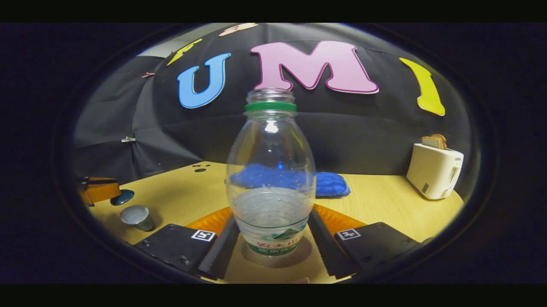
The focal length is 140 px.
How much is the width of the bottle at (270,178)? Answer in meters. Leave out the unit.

0.064

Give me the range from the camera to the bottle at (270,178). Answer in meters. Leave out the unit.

0.088

